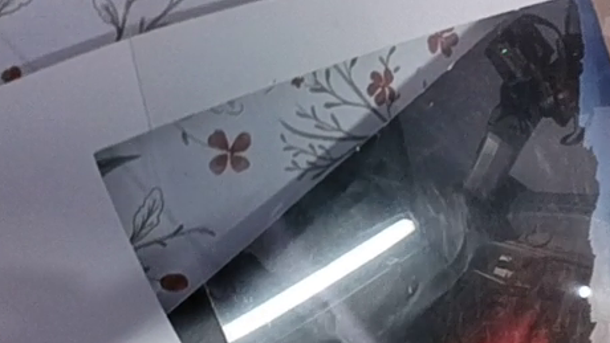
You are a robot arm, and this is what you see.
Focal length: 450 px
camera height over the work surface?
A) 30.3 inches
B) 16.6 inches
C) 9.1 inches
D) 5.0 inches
D) 5.0 inches

